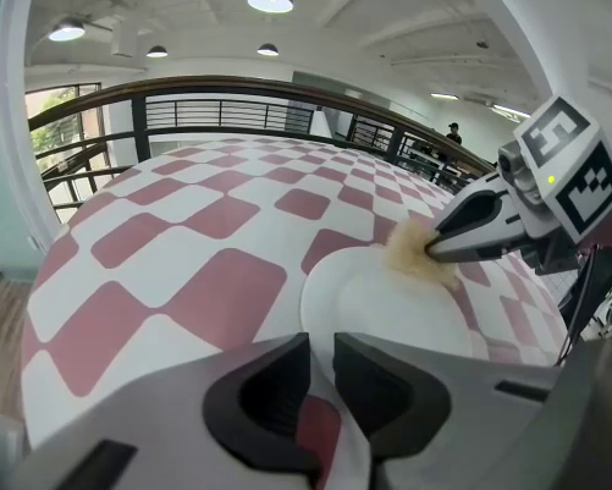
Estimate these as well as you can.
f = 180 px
Prompt: If you stretched a string from the spot at (205, 186) straight to the white plate at (422, 317), how long would it be? Measure in cm. Just the number.
Response: 32.5

Prompt: Tell me the distance from the viewpoint to the white plate at (422, 317). Measure in cm. Just the number.
Response: 13.9

Prompt: Is the spot at (205, 186) nearer the camera than the spot at (368, 264) is? (yes/no)
Response: no

Prompt: Say the depth of the spot at (166, 263). Measure in cm. Just the number.
Response: 14.6

Prompt: How far away from the viewer does the spot at (386, 331) sit? Measure in cm. Just the number.
Response: 12.7

Prompt: What distance separates the spot at (312, 219) from the camera? Measure in cm. Just the number.
Response: 23.7

Prompt: what is distance of the spot at (167, 254) to the camera
Measure in cm. Just the number.
Response: 15.4

Prompt: i need the depth for the spot at (298, 325)
Measure in cm. Just the number.
Response: 12.5

